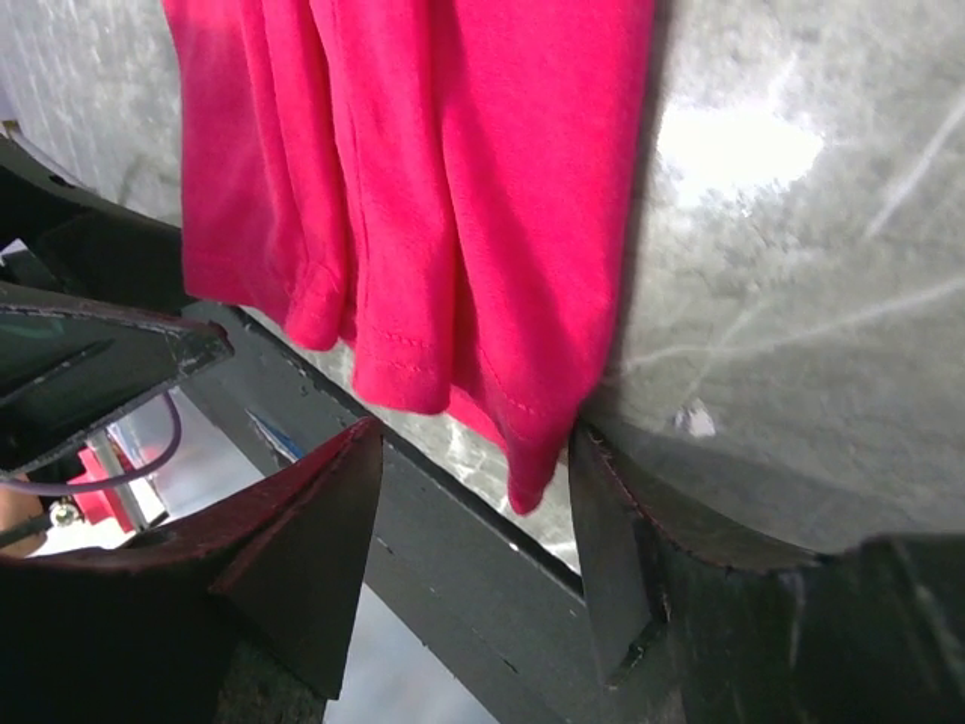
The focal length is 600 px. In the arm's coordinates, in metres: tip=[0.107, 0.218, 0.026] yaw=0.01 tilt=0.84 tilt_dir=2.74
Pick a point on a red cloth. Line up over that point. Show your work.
Red cloth: pixel (410, 166)
Going straight down, the gripper lands at: (489, 422)
Gap right in the picture ≈ -0.023 m
Gap up in the picture ≈ 0.061 m
Picture right, in the arm's axes = (cos(yaw), sin(yaw)) = (cos(0.01), sin(0.01)) = (1.000, 0.010)
Picture up, in the arm's axes = (-sin(yaw), cos(yaw)) = (-0.010, 1.000)
Move = gap right * picture right + gap up * picture up = -0.023 * (1.000, 0.010) + 0.061 * (-0.010, 1.000) = (-0.024, 0.061) m
Target = tip + move = (0.107, 0.218) + (-0.024, 0.061) = (0.083, 0.279) m
Length of the move = sqrt((-0.024)^2 + 0.061^2) = 0.066 m
Lined up to begin with (within 0.02 m)? 0.066 >= 0.02, so no
